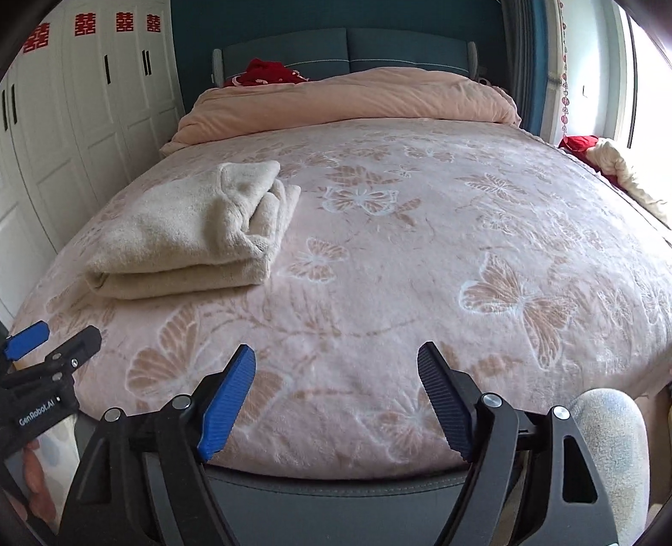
I need to know which is nearer the camera, the spot at 359,502 or the spot at 202,119.

spot at 359,502

How far does the camera sit from the spot at 383,437 in cm? Leave out the unit.

14.6

What's the camera-distance offset of the spot at 346,312 beyond the spot at 319,486 in cm? Leave out the unit.

8.3

For this image, determine the depth of the spot at 419,172. Use cm. Leave out the unit.

44.5

